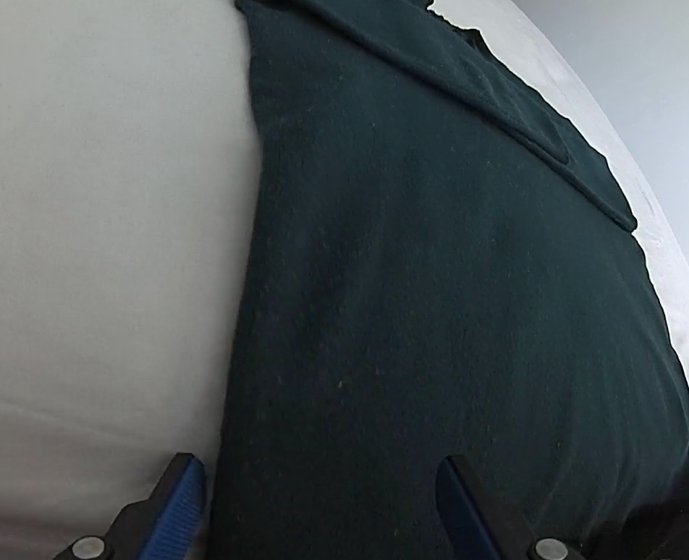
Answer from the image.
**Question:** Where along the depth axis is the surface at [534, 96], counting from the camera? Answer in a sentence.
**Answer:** As far as I can tell, the surface at [534, 96] is 20.0 inches from the camera.

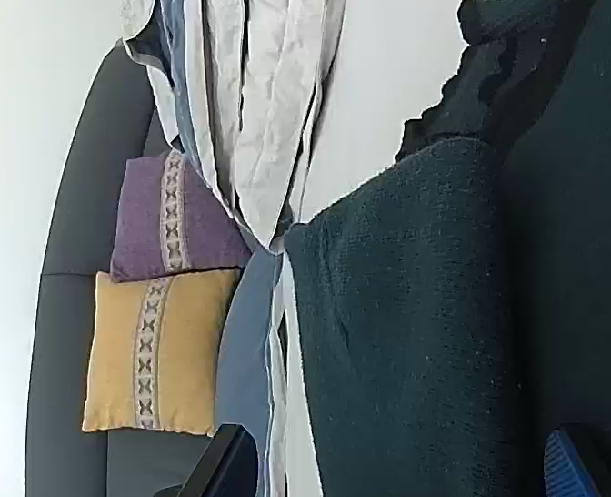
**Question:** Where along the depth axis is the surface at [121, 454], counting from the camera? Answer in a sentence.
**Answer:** As far as I can tell, the surface at [121, 454] is 55.9 inches from the camera.

